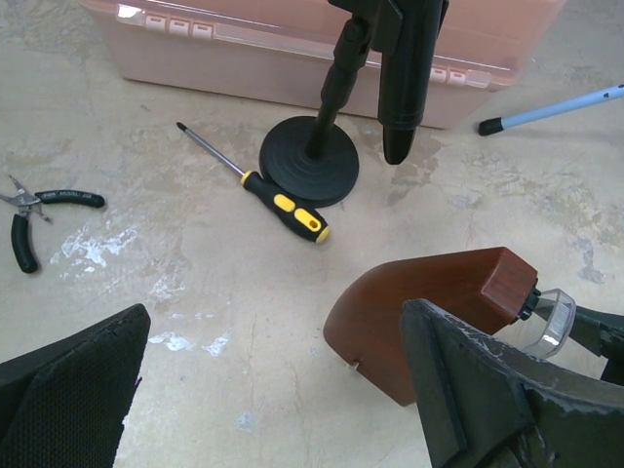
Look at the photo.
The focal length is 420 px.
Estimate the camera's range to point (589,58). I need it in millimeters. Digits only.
629
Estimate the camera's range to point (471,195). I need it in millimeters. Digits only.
494
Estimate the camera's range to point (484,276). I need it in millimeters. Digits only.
231
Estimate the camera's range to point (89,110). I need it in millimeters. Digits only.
434
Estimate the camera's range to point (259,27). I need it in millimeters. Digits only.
369
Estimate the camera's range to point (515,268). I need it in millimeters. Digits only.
234
